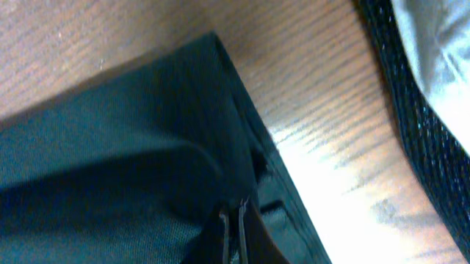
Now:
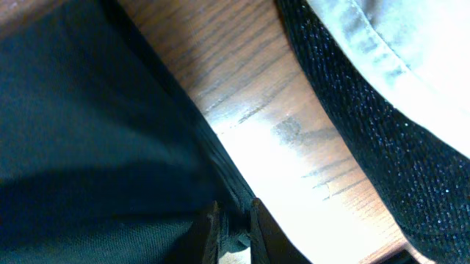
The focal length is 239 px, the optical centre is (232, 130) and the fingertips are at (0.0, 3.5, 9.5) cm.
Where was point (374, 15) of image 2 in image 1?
out of view
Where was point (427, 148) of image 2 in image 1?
out of view
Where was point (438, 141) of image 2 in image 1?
out of view
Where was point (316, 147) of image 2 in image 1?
[412, 232]
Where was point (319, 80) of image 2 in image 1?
[423, 168]
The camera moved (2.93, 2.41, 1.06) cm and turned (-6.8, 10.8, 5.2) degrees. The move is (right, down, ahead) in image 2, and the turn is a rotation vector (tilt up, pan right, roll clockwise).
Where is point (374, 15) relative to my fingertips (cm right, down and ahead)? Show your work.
Same point in image 1: out of view, so can't triangulate
Estimated depth ≈ 8.6 cm
Right of the camera = (x − centre x) × depth / focal length = (374 − 232) × 8.6 / 239 = 5.1 cm
Down from the camera = (y − centre y) × depth / focal length = (15 − 130) × 8.6 / 239 = -4.1 cm
From the fingertips = (right, down, depth) − fingertips = (5.1, -4.1, 8.6) − (0.0, 3.5, 9.5) = (5.1, -7.6, -0.9) cm
Would the fingertips close on that exact spot? no
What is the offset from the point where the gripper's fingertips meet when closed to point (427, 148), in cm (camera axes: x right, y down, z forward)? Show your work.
Same point in image 1: out of view, so can't triangulate
Estimated depth ≈ 12.6 cm
Right of the camera = (x − centre x) × depth / focal length = (427 − 232) × 12.6 / 239 = 10.3 cm
Down from the camera = (y − centre y) × depth / focal length = (148 − 130) × 12.6 / 239 = 0.9 cm
From the fingertips = (right, down, depth) − fingertips = (10.3, 0.9, 12.6) − (0.0, 3.5, 9.5) = (10.3, -2.6, 3.1) cm
Would the fingertips close on that exact spot? no
